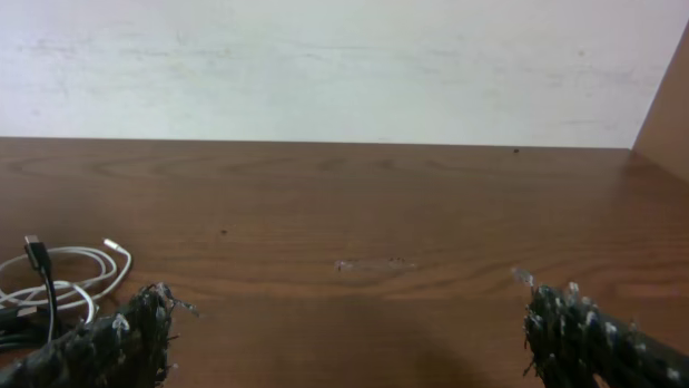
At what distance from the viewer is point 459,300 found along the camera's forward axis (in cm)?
32.9

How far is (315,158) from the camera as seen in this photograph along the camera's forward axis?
56.2 cm

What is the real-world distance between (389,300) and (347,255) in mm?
69

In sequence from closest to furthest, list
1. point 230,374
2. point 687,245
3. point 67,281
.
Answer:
point 230,374 < point 67,281 < point 687,245

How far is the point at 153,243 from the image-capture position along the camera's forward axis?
14.75 inches

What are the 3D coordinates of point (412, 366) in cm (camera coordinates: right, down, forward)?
(5.1, 12.8, 27.1)

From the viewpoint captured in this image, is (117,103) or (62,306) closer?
(62,306)

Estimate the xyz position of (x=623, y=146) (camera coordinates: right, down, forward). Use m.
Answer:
(0.504, -0.086, 0.651)

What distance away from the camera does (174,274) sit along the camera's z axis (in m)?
0.34

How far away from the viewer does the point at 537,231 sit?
426 mm

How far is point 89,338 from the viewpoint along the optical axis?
0.07m

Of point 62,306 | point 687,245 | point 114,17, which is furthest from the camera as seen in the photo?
point 114,17

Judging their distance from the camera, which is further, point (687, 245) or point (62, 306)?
point (687, 245)

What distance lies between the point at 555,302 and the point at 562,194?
49.4 centimetres

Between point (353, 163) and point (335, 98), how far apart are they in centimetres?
11.2

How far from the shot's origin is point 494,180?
20.95 inches

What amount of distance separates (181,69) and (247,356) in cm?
45.2

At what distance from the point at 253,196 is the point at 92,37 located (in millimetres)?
348

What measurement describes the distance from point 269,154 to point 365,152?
0.508ft

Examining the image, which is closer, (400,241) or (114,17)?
(400,241)

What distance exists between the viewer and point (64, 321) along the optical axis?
0.923 feet

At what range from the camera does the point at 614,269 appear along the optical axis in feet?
1.23

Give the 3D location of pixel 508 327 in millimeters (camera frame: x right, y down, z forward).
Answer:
(138, 112, 306)
